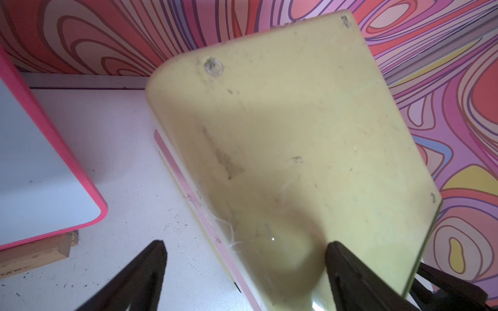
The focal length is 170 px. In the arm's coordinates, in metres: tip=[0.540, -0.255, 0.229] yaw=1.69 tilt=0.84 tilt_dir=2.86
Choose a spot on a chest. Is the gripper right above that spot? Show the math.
Chest: at (296, 135)
Going straight down, the gripper lands at: (249, 251)
Offset right in the image ≈ 0.022 m
Offset up in the image ≈ 0.061 m
Image right, in the arm's axes = (cos(yaw), sin(yaw)) = (cos(1.69), sin(1.69)) = (-0.119, 0.993)
Image up, in the arm's axes = (-sin(yaw), cos(yaw)) = (-0.993, -0.119)
Move = offset right × image right + offset up × image up = 0.022 × (-0.119, 0.993) + 0.061 × (-0.993, -0.119) = (-0.063, 0.015) m
Goal = tip + move = (0.540, -0.255) + (-0.063, 0.015) = (0.477, -0.240) m
Length of the move = √((-0.063)² + 0.015²) = 0.065 m
Lined up (within 0.02 m)? 0.065 ≥ 0.02, so no
